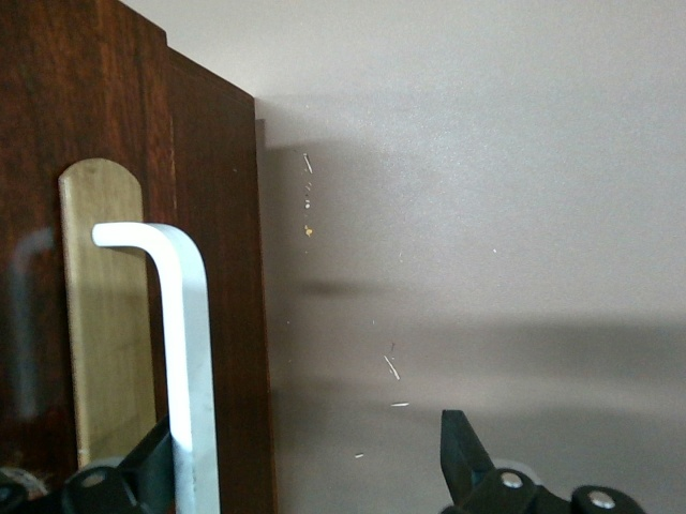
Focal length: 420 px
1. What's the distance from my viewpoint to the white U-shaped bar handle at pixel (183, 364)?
12.2 centimeters.
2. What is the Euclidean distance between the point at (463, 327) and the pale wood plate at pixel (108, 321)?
18.4 centimeters.
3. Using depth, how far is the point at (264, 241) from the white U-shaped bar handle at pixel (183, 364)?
16.7 centimeters.
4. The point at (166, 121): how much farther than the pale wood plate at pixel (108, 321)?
3.1 centimeters.
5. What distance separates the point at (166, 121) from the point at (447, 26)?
16.7 centimeters.
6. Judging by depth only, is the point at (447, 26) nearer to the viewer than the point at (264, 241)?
Yes.
